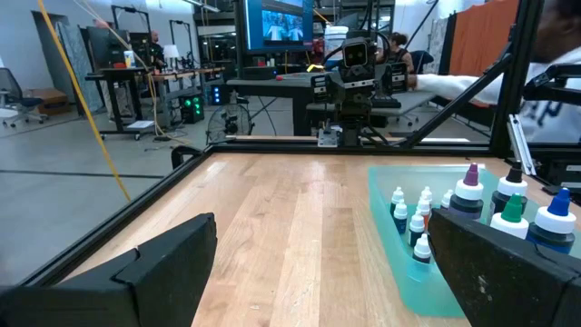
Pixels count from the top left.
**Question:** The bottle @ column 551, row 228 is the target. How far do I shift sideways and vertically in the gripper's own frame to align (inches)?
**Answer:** right 8.9, down 3.5

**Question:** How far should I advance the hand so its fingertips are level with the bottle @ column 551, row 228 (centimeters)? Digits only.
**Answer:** 13.5

